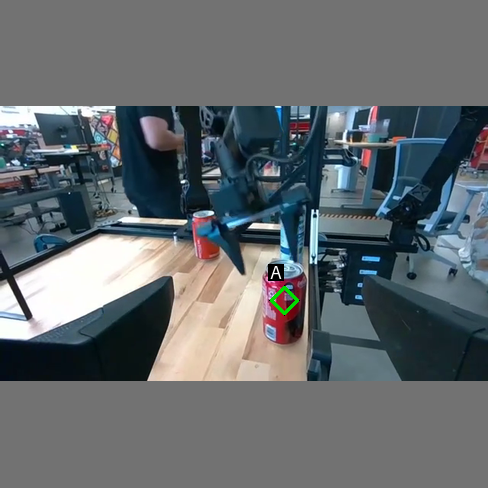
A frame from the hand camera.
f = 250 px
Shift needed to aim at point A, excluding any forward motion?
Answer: 4.4 centimetres right and 14.0 centimetres down.
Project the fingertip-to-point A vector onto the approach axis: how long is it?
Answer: Around 21.0 centimetres forward.
